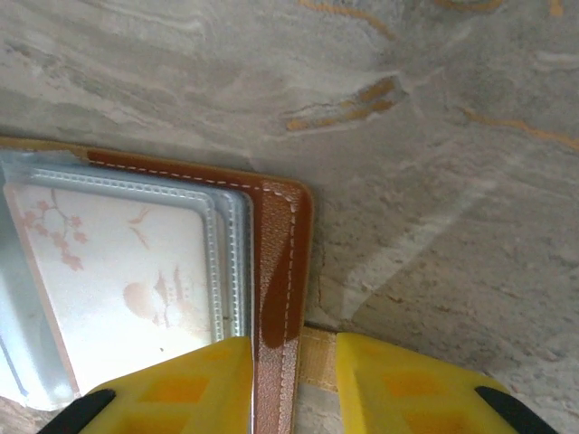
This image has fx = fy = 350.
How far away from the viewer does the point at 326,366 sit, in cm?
Depth: 9.8 cm.

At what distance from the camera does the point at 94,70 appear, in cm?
Estimated at 8.1 cm.

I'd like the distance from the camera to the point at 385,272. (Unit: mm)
Around 82 mm.

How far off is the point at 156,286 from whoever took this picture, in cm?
Its depth is about 9.0 cm.

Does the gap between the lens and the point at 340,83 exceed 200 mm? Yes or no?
no

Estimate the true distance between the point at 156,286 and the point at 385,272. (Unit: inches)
It comes to 2.3 in.

